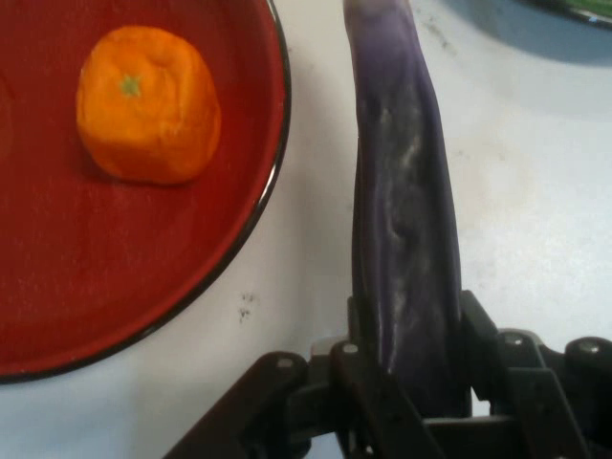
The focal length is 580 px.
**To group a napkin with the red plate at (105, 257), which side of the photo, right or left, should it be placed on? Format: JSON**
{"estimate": "left"}

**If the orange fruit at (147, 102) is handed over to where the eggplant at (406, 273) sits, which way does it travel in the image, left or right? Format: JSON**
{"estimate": "right"}

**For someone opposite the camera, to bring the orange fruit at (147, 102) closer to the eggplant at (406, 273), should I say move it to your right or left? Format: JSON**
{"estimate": "left"}

